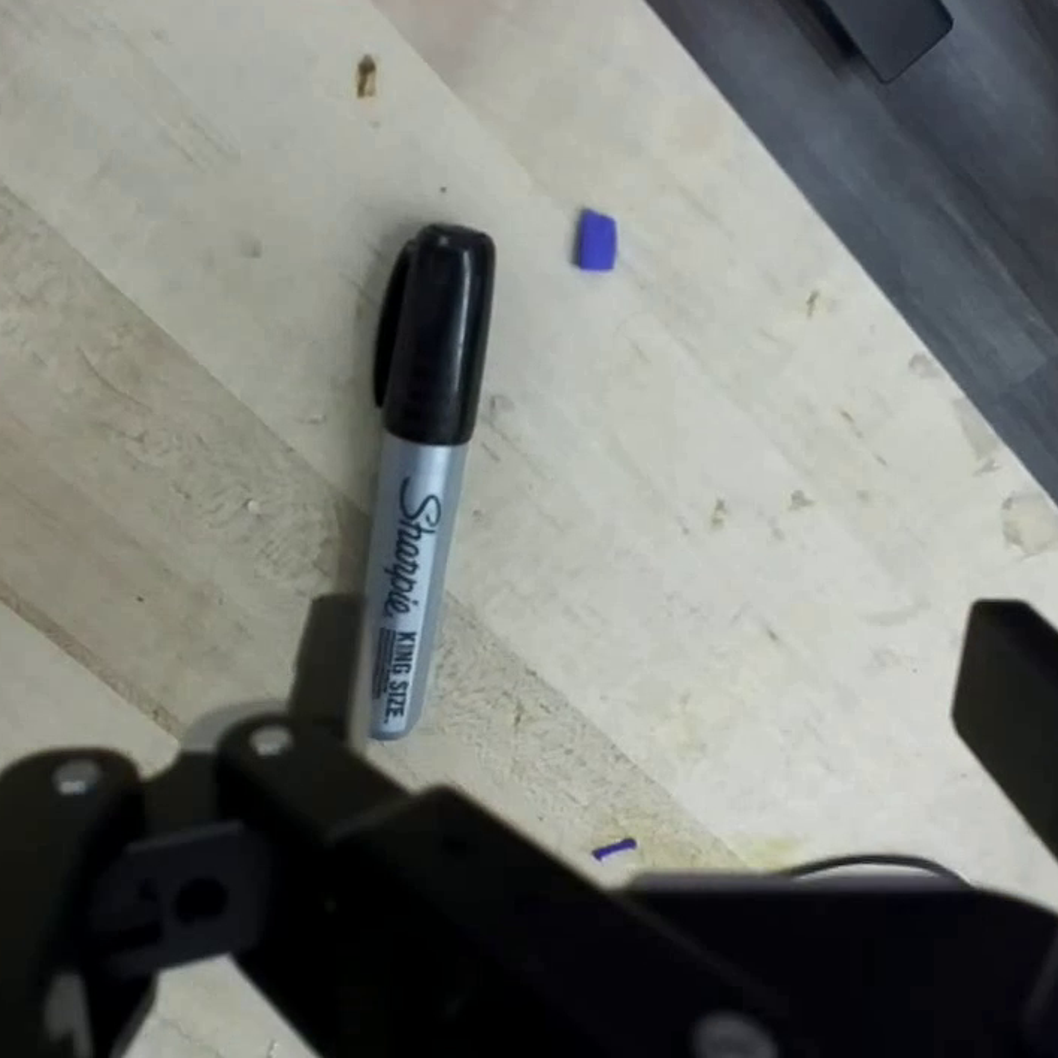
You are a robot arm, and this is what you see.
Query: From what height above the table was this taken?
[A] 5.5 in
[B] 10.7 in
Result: B
